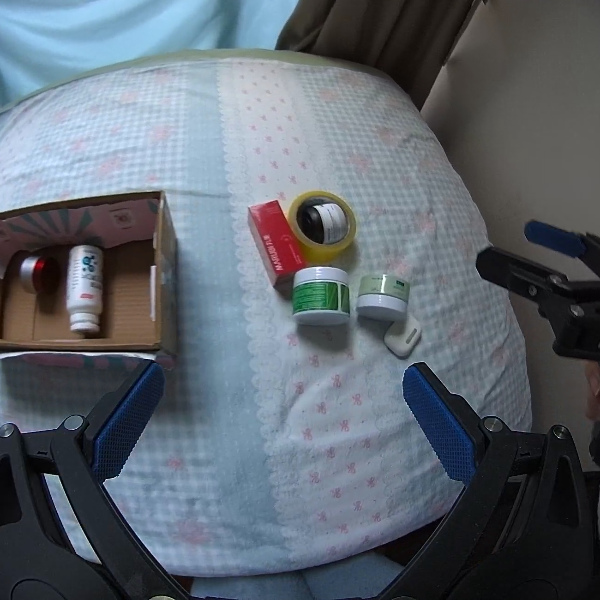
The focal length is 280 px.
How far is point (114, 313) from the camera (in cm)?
30.6
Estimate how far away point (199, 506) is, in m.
0.244
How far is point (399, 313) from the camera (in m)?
0.327
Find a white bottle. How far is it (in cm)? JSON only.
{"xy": [86, 259], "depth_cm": 27.9}
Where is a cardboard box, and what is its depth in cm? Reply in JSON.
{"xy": [278, 246], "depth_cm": 33.9}
